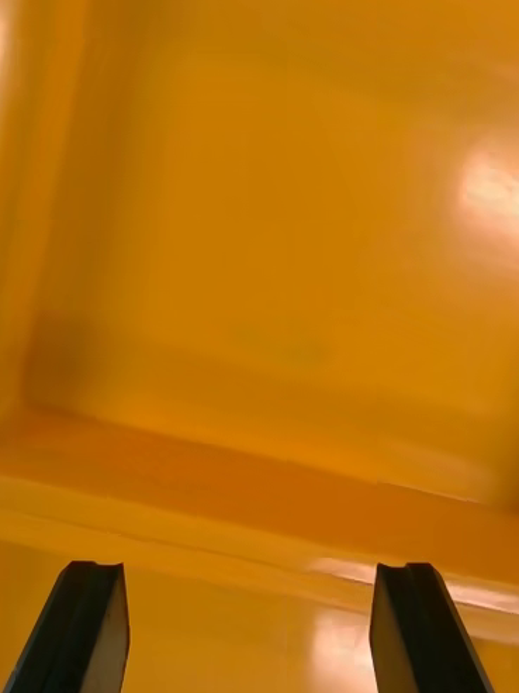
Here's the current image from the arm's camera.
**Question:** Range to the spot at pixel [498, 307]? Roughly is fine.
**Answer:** 29 centimetres.

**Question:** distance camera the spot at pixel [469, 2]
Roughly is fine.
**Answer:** 26 centimetres.

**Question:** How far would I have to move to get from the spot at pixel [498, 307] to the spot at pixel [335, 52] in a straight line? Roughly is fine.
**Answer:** 16 centimetres.

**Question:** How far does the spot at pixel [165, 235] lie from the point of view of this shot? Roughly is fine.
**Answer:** 28 centimetres.

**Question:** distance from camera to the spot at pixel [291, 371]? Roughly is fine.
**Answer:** 30 centimetres.

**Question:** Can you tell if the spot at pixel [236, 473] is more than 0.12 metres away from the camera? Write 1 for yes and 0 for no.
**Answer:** 1

